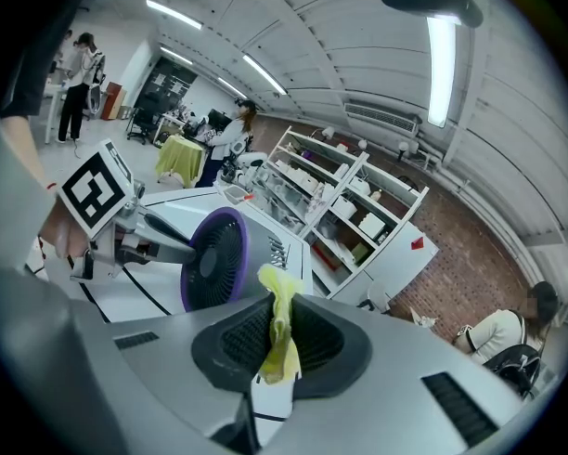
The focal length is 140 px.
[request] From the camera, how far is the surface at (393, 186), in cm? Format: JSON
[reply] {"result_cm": 168.4}
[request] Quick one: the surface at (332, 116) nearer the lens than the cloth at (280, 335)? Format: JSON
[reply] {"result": false}
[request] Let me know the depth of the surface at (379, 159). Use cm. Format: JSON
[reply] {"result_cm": 219.6}
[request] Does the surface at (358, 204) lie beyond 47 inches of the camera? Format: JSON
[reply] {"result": true}
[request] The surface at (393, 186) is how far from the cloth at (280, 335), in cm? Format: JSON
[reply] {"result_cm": 235.1}
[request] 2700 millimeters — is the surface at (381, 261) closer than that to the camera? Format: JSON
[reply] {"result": true}
